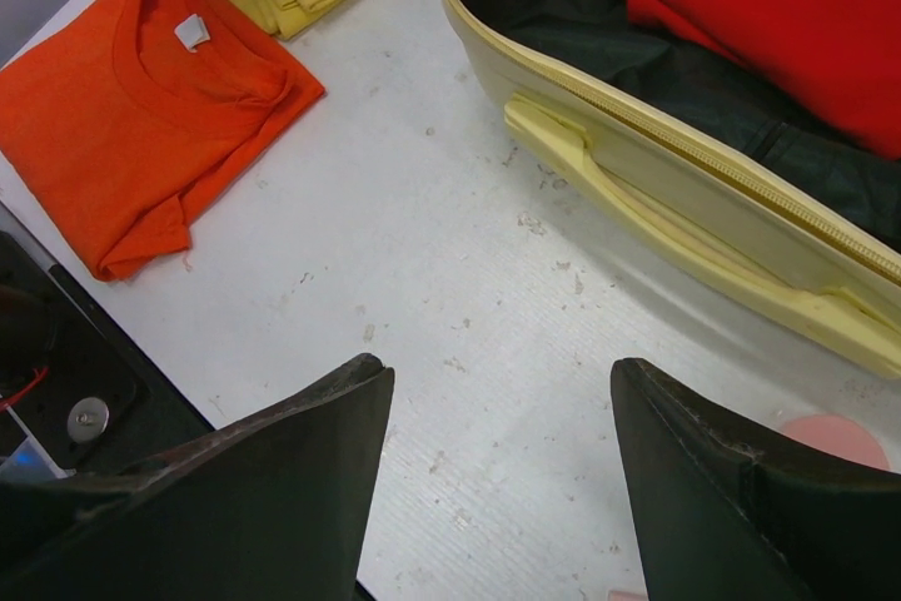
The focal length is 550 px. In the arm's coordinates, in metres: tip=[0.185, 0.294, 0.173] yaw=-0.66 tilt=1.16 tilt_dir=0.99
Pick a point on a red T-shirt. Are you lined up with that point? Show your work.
Red T-shirt: pixel (886, 65)
Going straight down, the gripper lands at: (554, 414)
Offset right in the picture ~ 0.186 m
Offset up in the picture ~ 0.175 m
Picture right, in the arm's axes = (cos(yaw), sin(yaw)) = (cos(-0.66), sin(-0.66)) = (0.790, -0.613)
Picture up, in the arm's axes = (-sin(yaw), cos(yaw)) = (0.613, 0.790)
Move = offset right * picture right + offset up * picture up = 0.186 * (0.790, -0.613) + 0.175 * (0.613, 0.790) = (0.254, 0.024) m
Goal = tip + move = (0.185, 0.294) + (0.254, 0.024) = (0.439, 0.318) m
Length of the move = sqrt(0.254**2 + 0.024**2) = 0.255 m
Lined up (within 0.02 m)? 0.255 >= 0.02, so no
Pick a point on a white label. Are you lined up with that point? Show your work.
White label: pixel (190, 31)
Going straight down, the gripper lands at: (554, 414)
Offset right in the picture ~ -0.259 m
Offset up in the picture ~ 0.278 m
Picture right, in the arm's axes = (cos(yaw), sin(yaw)) = (cos(-0.66), sin(-0.66)) = (0.790, -0.613)
Picture up, in the arm's axes = (-sin(yaw), cos(yaw)) = (0.613, 0.790)
Move = offset right * picture right + offset up * picture up = -0.259 * (0.790, -0.613) + 0.278 * (0.613, 0.790) = (-0.034, 0.378) m
Goal = tip + move = (0.185, 0.294) + (-0.034, 0.378) = (0.151, 0.672) m
Length of the move = sqrt((-0.034)**2 + 0.378**2) = 0.380 m
Lined up (within 0.02 m)? 0.380 >= 0.02, so no
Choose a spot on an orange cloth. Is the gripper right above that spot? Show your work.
Orange cloth: pixel (132, 122)
Going straight down, the gripper lands at: (554, 414)
Offset right in the picture ~ -0.305 m
Offset up in the picture ~ 0.213 m
Picture right, in the arm's axes = (cos(yaw), sin(yaw)) = (cos(-0.66), sin(-0.66)) = (0.790, -0.613)
Picture up, in the arm's axes = (-sin(yaw), cos(yaw)) = (0.613, 0.790)
Move = offset right * picture right + offset up * picture up = -0.305 * (0.790, -0.613) + 0.213 * (0.613, 0.790) = (-0.110, 0.355) m
Goal = tip + move = (0.185, 0.294) + (-0.110, 0.355) = (0.075, 0.649) m
Length of the move = sqrt((-0.110)**2 + 0.355**2) = 0.372 m
Lined up (within 0.02 m)? 0.372 >= 0.02, so no
